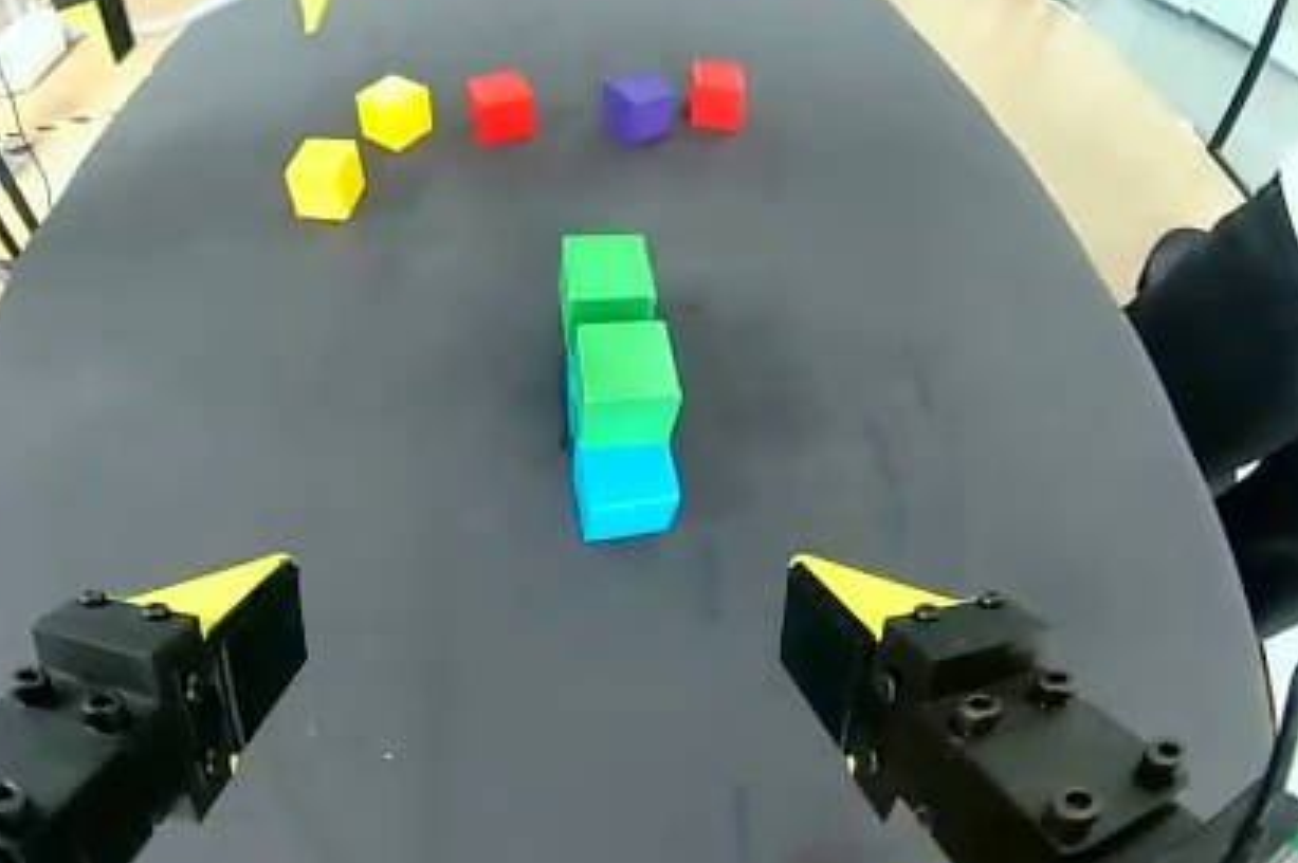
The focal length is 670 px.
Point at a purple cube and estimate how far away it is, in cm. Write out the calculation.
Position in the image: (642, 103)
Edge pixels: (603, 115), (681, 102)
Size in pixels = √((681 − 603)² + (115 − 102)²) = 79 px
Real size ≈ 4.6 cm
Depth = focal length × real size / size in pixels = 670 × 4.6 / 79 = 39.0 cm
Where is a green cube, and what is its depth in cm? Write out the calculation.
Position in the image: (626, 404)
Edge pixels: (628, 325), (628, 445)
Size in pixels = 445 − 325 = 120 px
Real size ≈ 3.8 cm
Depth = focal length × real size / size in pixels = 670 × 3.8 / 120 = 21.2 cm
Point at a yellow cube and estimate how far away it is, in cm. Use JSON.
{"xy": [325, 179], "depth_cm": 31.3}
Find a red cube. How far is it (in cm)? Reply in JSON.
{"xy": [499, 99], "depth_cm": 35.7}
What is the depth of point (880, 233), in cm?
33.3
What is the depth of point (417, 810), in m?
0.167
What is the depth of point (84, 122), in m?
1.794
